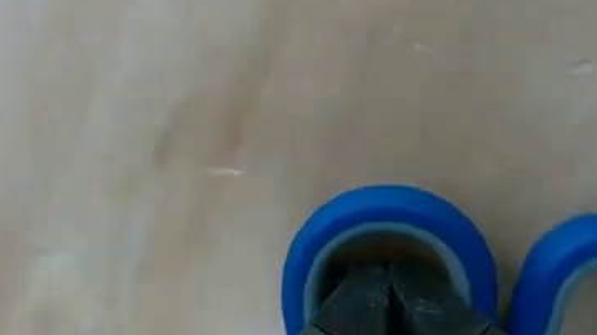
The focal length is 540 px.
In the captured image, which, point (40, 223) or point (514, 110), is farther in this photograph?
point (40, 223)

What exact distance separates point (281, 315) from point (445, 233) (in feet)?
0.114

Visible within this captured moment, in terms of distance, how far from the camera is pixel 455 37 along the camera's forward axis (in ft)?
0.259

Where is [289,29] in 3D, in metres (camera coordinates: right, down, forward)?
(-0.001, -0.021, 0.083)

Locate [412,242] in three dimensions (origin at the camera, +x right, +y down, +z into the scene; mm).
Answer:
(19, 13, 89)

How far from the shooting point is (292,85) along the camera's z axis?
0.281ft

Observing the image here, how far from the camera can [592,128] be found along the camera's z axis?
0.079 meters

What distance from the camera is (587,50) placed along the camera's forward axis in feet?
0.250

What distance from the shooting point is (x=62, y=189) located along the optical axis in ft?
0.324

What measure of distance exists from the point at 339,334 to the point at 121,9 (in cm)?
5.9

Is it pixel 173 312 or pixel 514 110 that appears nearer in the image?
pixel 514 110

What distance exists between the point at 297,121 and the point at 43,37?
43 mm

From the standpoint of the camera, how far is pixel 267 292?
0.098 m

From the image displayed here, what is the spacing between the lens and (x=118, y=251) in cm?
10.1

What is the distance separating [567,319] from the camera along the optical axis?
0.092 meters

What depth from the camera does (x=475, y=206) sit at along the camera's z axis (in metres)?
0.086

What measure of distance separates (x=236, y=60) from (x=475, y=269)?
0.051 meters

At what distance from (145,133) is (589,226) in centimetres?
7.5

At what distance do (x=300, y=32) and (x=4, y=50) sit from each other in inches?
1.95

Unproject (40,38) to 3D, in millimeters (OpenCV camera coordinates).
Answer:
(-41, -21, 91)
